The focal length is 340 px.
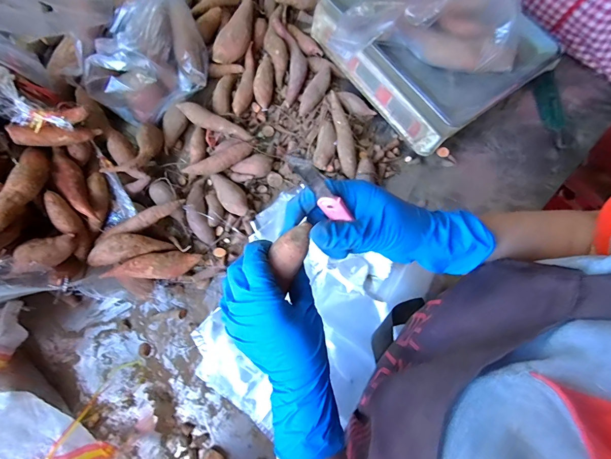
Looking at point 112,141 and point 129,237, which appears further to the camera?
point 112,141

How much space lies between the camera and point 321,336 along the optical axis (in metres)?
0.286

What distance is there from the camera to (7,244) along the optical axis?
42.1 cm

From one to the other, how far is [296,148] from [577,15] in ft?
1.753

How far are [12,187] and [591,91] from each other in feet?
3.184

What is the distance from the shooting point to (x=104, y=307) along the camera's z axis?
20.61 inches

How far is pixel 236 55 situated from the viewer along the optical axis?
1.978 ft

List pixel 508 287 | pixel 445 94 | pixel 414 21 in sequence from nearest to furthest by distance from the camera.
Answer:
pixel 508 287 < pixel 414 21 < pixel 445 94

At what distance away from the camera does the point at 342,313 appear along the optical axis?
504mm

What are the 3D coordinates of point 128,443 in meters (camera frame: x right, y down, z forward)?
(-0.247, 0.297, 0.473)

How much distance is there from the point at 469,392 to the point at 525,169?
1.747ft

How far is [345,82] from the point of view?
640 millimetres

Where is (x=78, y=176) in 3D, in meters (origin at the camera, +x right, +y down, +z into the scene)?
(-0.326, -0.076, 0.488)

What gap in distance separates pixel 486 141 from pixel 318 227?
50.5 centimetres

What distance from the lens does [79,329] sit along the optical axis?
1.680ft

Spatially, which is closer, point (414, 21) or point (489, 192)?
point (414, 21)

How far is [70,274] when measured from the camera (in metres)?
0.464

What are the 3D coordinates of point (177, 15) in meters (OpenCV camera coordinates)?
(-0.206, -0.345, 0.549)

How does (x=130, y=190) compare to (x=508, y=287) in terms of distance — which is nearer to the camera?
(x=508, y=287)

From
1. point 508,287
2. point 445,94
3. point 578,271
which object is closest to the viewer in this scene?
point 578,271

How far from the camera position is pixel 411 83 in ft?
1.701

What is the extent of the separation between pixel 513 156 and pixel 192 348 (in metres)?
0.626

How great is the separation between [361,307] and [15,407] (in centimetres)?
42.5
